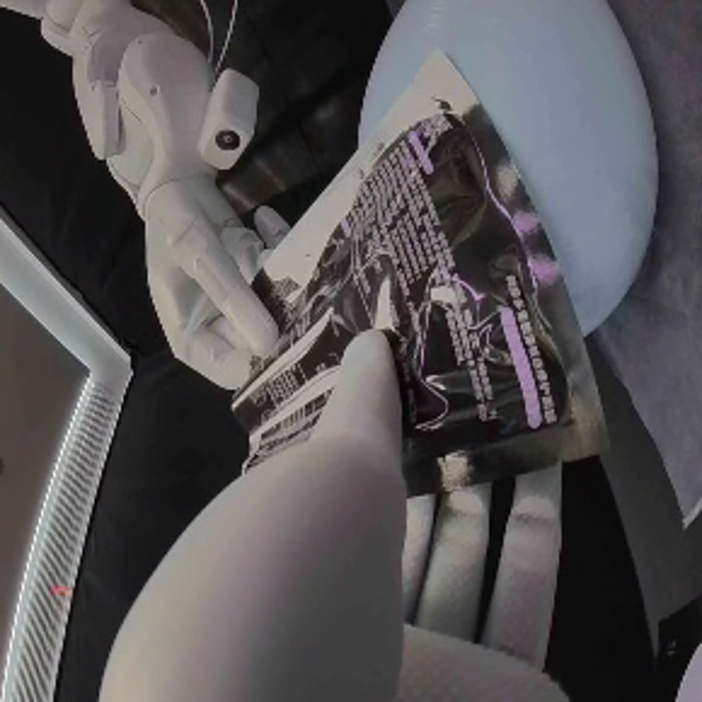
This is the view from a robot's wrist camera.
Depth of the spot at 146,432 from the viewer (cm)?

103.0 cm from the camera.

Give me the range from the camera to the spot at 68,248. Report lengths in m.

Its depth is about 1.061 m.

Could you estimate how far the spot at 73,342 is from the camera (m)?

It's about 1.105 m away.

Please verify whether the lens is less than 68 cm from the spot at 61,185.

no

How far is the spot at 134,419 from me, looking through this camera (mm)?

It's roughly 1123 mm from the lens.

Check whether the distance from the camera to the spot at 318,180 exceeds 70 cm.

yes

